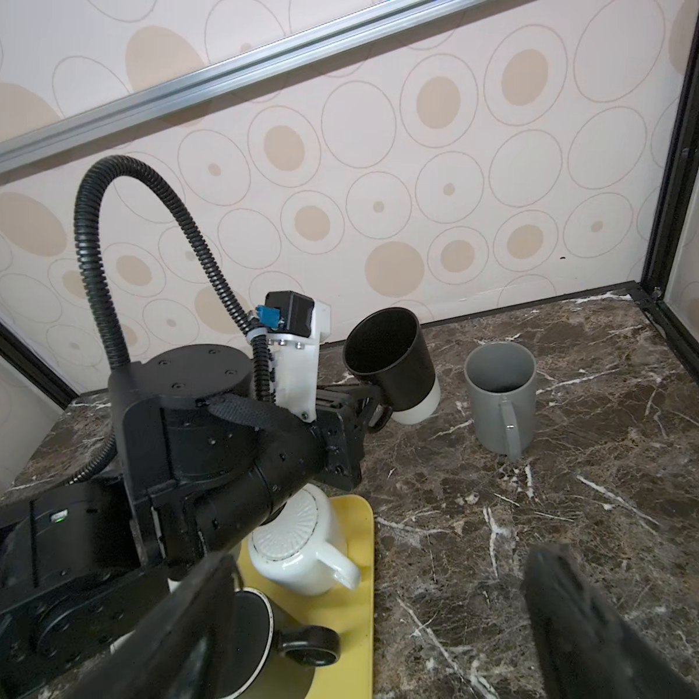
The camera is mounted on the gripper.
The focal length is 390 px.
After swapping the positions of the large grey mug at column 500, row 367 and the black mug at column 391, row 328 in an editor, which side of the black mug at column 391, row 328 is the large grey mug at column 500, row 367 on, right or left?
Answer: left
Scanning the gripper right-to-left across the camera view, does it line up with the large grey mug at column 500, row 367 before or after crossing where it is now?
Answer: before
